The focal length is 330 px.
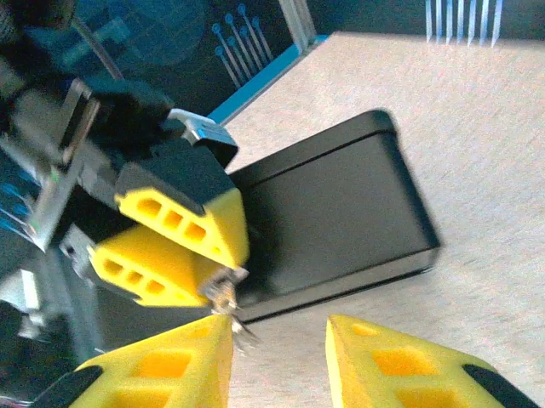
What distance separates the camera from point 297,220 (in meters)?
0.188

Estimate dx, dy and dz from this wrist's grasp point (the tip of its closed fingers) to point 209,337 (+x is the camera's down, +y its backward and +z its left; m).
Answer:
(-0.005, 0.017, 0.016)

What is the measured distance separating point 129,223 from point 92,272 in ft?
0.103

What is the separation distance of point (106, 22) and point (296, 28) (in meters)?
0.420

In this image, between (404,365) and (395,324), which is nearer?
(404,365)

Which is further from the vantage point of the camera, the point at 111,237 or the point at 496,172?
the point at 496,172

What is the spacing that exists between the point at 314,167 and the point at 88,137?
115 millimetres

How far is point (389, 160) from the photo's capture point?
0.587ft

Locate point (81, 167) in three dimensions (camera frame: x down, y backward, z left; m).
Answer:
(-0.017, -0.141, 0.082)

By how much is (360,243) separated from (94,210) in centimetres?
13.9

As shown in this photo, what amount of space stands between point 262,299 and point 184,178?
3.04 inches

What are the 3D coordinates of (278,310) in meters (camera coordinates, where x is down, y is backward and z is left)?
(0.059, -0.191, -0.002)

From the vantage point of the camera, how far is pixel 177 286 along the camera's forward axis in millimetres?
173

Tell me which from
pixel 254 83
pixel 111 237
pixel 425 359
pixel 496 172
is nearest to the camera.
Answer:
pixel 425 359

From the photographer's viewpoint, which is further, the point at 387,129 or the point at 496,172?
the point at 496,172

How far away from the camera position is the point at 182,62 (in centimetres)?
67.8

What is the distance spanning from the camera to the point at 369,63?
619mm

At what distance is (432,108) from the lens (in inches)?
18.88

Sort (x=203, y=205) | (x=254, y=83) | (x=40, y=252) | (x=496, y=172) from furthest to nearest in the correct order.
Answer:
1. (x=254, y=83)
2. (x=40, y=252)
3. (x=496, y=172)
4. (x=203, y=205)

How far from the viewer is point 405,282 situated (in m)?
0.337

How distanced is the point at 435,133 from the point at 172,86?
51.2 cm

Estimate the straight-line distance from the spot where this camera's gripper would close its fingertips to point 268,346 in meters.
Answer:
0.282

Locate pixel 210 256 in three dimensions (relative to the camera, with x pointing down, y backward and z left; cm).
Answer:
(2.4, -16.2, 3.1)

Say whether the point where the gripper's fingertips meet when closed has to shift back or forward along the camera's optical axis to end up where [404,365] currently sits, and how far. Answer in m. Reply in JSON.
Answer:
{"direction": "back", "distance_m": 0.022}

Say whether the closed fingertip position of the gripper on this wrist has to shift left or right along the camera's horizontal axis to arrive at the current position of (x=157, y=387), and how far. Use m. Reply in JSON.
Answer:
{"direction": "left", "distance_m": 0.022}

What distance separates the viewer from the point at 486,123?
1.388ft

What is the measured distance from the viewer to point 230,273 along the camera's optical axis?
0.566ft
